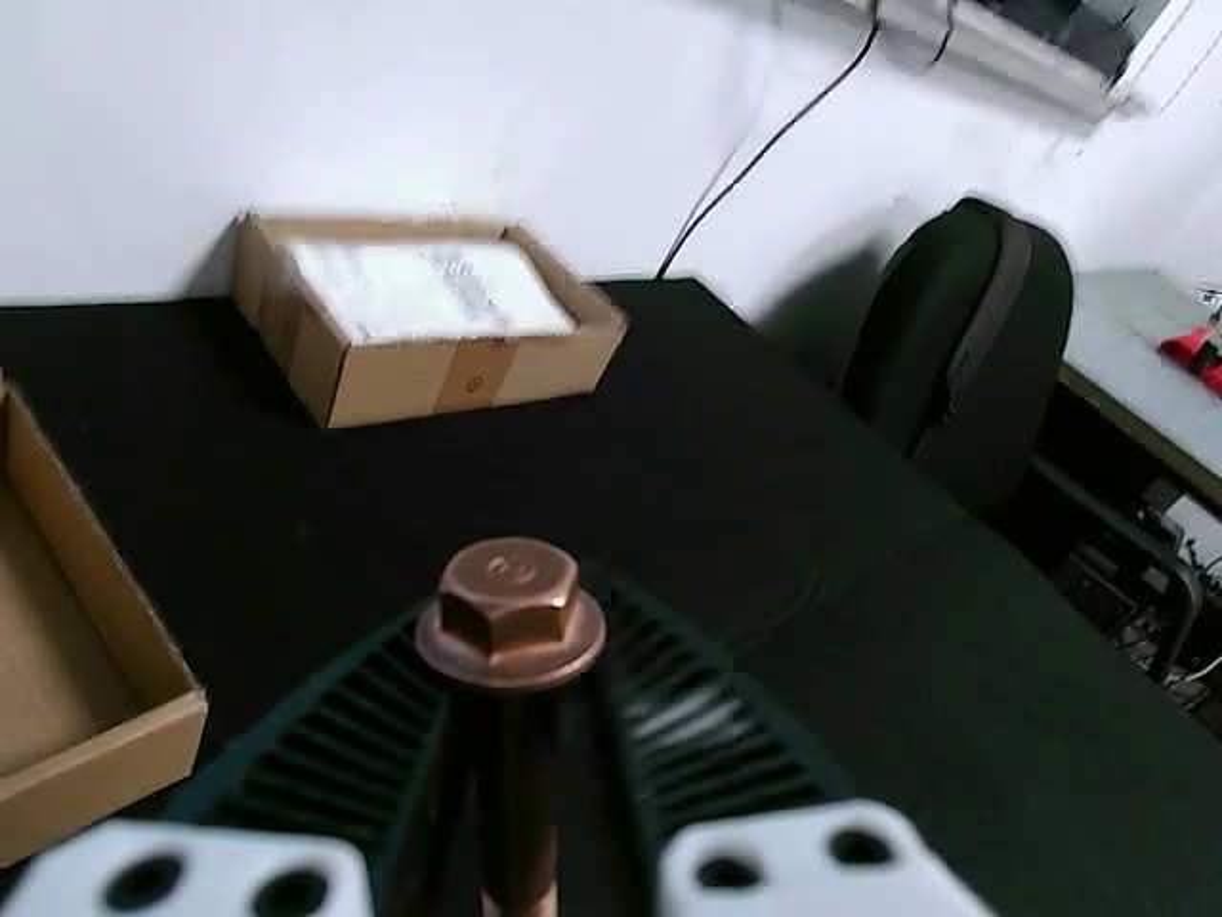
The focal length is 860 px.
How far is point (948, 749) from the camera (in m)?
0.413
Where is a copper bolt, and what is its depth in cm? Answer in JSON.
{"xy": [510, 629], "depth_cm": 10.0}
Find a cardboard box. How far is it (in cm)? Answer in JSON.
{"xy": [350, 383], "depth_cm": 39.4}
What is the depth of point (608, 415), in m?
0.522
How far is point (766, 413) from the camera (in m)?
0.608
